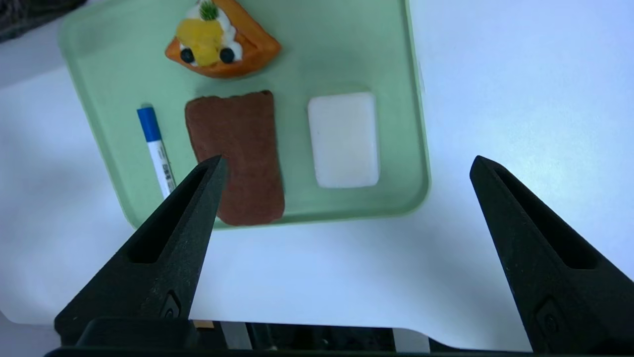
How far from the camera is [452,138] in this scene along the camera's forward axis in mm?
287

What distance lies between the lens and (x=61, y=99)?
410 mm

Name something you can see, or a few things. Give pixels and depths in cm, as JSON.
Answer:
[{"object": "green tray", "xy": [406, 149], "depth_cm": 30.1}, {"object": "towel", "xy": [235, 153], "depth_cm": 28.4}, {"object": "tart", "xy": [223, 41], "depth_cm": 27.0}]

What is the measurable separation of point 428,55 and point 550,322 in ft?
0.813

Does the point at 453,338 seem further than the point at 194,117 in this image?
Yes

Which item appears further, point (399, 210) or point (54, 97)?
point (54, 97)

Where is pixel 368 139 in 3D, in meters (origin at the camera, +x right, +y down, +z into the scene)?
(0.043, -0.036, 0.281)

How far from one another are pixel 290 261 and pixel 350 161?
15.4 centimetres

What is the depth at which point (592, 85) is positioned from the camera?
9.74 inches

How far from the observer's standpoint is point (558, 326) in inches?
2.78

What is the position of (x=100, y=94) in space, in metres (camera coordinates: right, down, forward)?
(-0.265, -0.104, 0.385)

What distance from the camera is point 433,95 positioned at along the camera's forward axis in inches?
11.13

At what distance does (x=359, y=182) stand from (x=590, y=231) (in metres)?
0.204

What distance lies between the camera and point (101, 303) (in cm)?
6.3

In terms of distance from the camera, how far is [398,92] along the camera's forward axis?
0.946 feet

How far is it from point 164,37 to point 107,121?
5.37 inches

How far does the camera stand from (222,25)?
26.7 centimetres
